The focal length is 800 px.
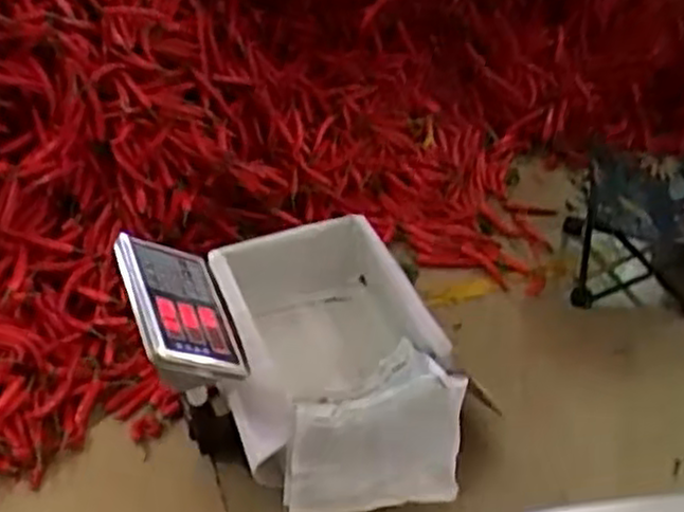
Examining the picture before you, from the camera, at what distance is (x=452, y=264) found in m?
1.66

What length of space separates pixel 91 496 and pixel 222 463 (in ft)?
0.72

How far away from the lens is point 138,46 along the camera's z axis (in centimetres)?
162.3

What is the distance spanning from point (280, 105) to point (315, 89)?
99mm

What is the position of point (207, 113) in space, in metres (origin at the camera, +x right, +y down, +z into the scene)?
(-0.273, -0.288, 1.617)

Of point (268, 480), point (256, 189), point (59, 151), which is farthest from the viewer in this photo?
point (256, 189)

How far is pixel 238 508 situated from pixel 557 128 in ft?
3.79

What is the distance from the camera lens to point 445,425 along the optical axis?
1121 millimetres

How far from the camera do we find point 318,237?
4.469 ft

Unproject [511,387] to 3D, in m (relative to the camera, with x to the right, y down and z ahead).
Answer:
(0.311, 0.242, 1.450)

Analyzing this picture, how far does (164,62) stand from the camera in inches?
65.36

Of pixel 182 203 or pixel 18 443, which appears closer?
pixel 18 443

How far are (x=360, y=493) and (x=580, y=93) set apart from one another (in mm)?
1254

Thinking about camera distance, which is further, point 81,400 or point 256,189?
point 256,189

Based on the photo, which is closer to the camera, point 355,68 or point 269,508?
point 269,508

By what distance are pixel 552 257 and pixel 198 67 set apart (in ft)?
2.71

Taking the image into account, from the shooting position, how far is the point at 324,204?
174.4cm

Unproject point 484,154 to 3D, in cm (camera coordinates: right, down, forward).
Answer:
(33.4, -23.7, 186.8)

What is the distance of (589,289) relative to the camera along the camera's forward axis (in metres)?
1.61

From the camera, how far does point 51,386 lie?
1.38 metres

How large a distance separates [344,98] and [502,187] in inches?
17.20

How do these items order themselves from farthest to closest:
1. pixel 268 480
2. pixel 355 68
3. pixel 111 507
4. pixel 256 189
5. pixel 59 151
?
pixel 355 68 > pixel 256 189 > pixel 59 151 > pixel 111 507 > pixel 268 480

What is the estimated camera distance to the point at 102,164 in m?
1.50
